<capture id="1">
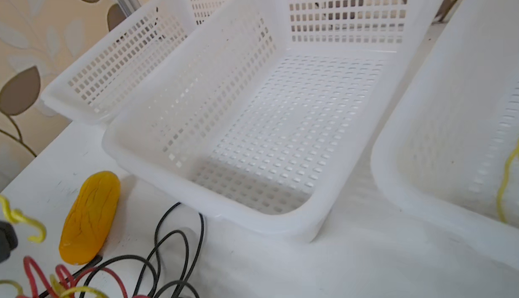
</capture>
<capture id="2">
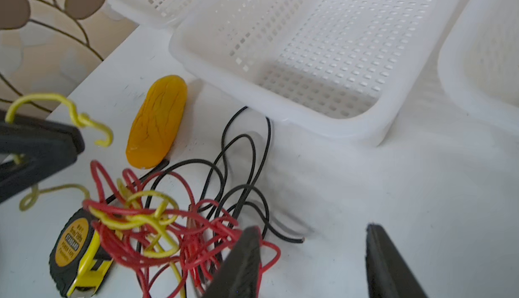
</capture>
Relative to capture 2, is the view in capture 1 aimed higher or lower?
higher
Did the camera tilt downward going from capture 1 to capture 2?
yes
